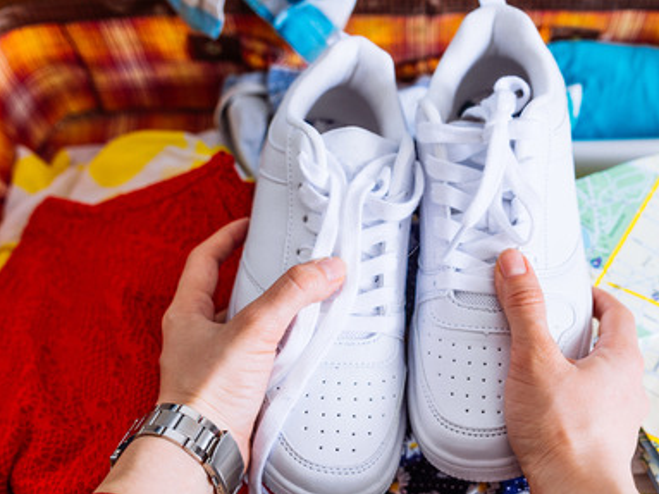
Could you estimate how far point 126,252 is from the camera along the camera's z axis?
0.77 meters

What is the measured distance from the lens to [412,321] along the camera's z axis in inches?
25.8

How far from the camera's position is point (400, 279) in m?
0.64

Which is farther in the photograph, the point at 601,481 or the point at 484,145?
the point at 484,145

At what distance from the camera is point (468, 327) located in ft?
1.94

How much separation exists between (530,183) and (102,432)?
420 millimetres

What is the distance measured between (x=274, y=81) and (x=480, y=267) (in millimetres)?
406

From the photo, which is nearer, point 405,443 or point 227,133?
point 405,443

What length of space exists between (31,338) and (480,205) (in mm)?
438

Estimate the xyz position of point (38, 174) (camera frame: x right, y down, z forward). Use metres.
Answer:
(-0.34, -0.08, 0.93)

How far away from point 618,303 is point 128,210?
0.49m

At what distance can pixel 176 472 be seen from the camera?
19.5 inches

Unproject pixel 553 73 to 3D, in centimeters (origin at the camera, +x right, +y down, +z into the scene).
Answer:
(19, -15, 65)

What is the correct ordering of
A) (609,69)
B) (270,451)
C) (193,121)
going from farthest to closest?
(193,121)
(609,69)
(270,451)

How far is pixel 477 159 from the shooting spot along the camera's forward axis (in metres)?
0.64

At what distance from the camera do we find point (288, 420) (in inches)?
23.2

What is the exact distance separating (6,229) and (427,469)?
554 mm

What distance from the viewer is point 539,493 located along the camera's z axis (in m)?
0.49

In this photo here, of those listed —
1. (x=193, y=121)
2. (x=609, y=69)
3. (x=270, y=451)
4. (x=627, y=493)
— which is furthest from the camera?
(x=193, y=121)

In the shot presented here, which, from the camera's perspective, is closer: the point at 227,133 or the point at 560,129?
the point at 560,129

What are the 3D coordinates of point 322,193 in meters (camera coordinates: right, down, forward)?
(0.00, -0.04, 0.61)

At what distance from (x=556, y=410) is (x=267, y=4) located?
57cm

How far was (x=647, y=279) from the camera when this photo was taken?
2.31 feet
